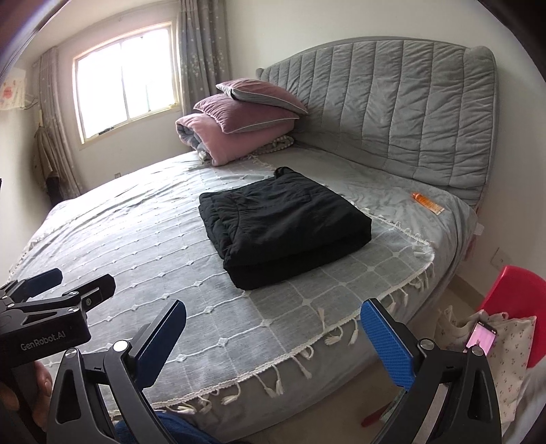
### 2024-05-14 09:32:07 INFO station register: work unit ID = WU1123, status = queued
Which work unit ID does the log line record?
The log line records work unit ID WU1123.

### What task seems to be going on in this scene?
A dark garment on the bed seems to be getting folded.

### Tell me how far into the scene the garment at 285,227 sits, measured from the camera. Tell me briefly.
Around 15.0 inches.

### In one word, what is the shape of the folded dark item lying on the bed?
Rectangular

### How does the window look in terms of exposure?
The window is overexposed and looks almost pure white.

